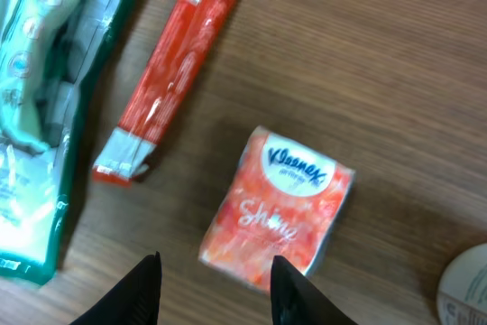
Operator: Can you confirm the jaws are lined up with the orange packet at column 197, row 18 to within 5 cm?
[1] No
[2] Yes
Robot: 1
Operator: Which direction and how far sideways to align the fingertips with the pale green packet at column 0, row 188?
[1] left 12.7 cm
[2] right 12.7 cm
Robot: 1
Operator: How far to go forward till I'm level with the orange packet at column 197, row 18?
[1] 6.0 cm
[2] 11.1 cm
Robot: 2
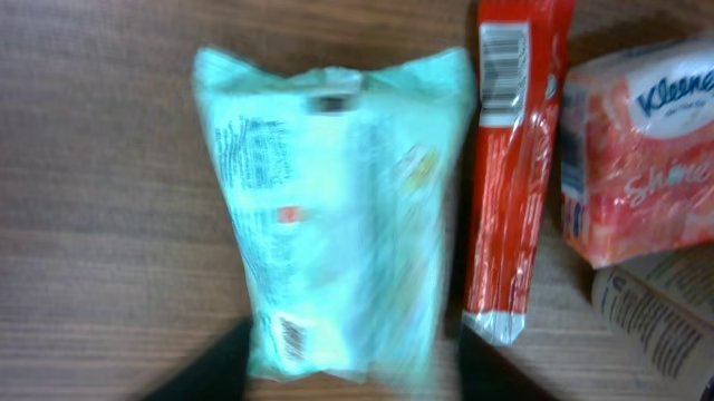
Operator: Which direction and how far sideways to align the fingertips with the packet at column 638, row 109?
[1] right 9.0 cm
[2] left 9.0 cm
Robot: 1
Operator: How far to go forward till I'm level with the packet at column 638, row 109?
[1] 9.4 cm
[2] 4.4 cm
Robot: 2
